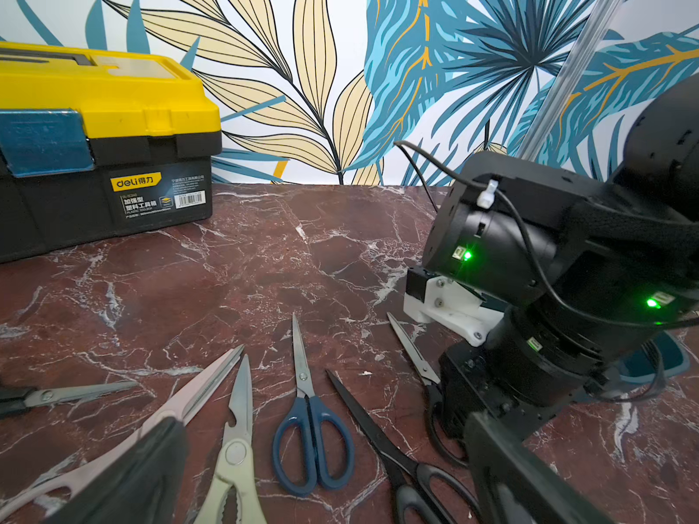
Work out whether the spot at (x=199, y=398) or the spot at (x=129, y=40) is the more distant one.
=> The spot at (x=129, y=40).
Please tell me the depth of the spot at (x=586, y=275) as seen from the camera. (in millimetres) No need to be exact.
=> 163 mm.
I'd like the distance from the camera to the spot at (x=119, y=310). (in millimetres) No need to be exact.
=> 291 mm.
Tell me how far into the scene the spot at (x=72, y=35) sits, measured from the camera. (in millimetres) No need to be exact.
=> 367 mm.
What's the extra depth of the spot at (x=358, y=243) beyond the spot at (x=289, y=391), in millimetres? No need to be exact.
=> 214 mm.
